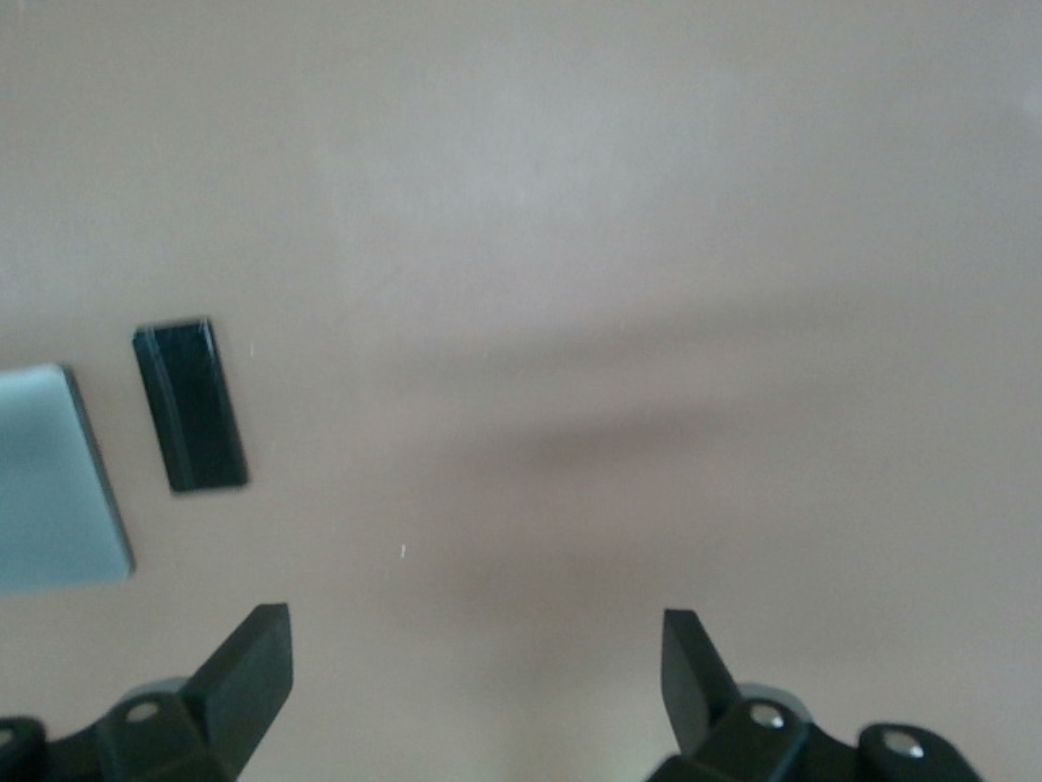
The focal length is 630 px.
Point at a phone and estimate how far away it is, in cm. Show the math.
Location: (191, 406)
Opposite edges: (169, 324), (212, 490)
Span in pixels = √((212 − 169)² + (490 − 324)²) = 171 px
Physical span ≈ 15.6 cm
Depth = focal length × physical span / span in pixels = 630 × 15.6 / 171 = 57.5 cm
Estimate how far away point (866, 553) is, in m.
0.561
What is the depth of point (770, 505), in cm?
55.6
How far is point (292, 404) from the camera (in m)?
0.565
